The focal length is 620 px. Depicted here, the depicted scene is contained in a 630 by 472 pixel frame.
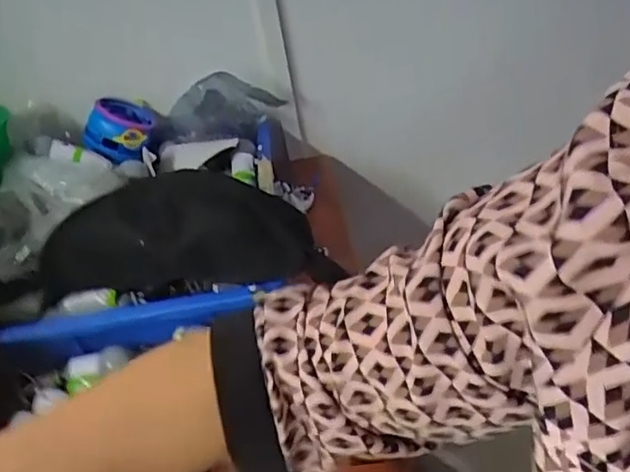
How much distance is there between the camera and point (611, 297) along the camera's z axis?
0.643 ft

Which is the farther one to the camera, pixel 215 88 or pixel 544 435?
pixel 215 88

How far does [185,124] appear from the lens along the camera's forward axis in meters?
0.802

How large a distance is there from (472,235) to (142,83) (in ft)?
2.091

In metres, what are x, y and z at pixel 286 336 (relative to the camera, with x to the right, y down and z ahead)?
(-0.016, 0.055, 0.338)

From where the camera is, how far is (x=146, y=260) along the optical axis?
582 mm

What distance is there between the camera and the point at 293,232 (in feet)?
1.829

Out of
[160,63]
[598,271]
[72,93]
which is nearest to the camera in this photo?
[598,271]

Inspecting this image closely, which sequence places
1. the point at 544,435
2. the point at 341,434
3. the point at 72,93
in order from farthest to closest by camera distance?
1. the point at 72,93
2. the point at 341,434
3. the point at 544,435

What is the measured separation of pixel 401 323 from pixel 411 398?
1.38 inches

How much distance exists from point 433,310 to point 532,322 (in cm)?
5.6

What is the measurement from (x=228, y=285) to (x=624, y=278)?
1.437 feet

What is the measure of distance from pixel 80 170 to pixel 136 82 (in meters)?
0.166

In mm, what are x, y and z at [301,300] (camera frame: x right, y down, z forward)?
(-7, 37, 348)

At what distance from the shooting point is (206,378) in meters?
0.343

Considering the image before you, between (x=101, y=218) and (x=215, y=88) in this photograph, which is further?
(x=215, y=88)

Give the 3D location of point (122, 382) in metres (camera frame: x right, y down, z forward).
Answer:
(-0.101, 0.077, 0.324)

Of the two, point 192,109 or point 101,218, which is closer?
point 101,218

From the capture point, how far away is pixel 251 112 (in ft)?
2.590

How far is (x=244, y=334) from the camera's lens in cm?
38.1

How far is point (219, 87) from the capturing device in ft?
2.284

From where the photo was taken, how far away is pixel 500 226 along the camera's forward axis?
22.8cm

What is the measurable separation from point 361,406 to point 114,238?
13.70 inches
